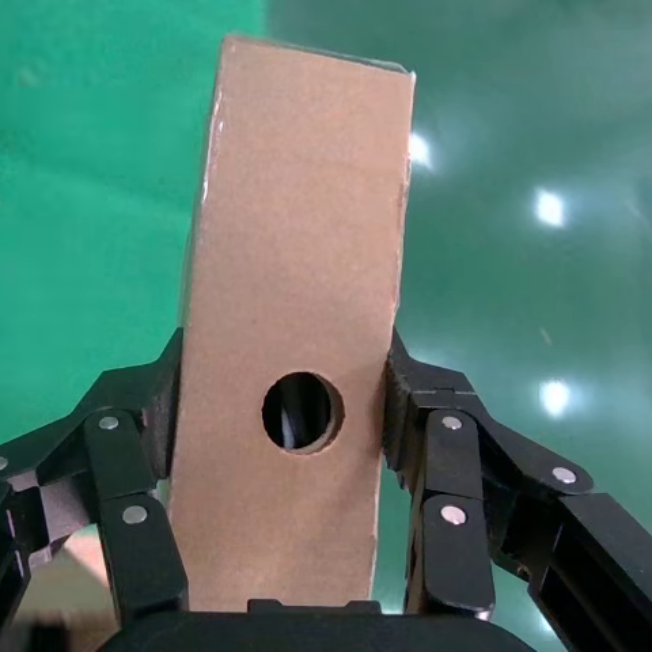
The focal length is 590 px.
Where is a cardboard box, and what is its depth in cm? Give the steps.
Position in the image: (295, 238)
Endpoints: (184, 320), (389, 338)
Span in pixels = √((389 - 184)² + (338 - 320)²) = 206 px
Actual span ≈ 5.0 cm
Distance = focal length · actual span / span in pixels = 590 · 5.0 / 206 = 14.3 cm
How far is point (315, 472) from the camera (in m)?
0.140
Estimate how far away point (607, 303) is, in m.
0.968
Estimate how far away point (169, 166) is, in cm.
65.1
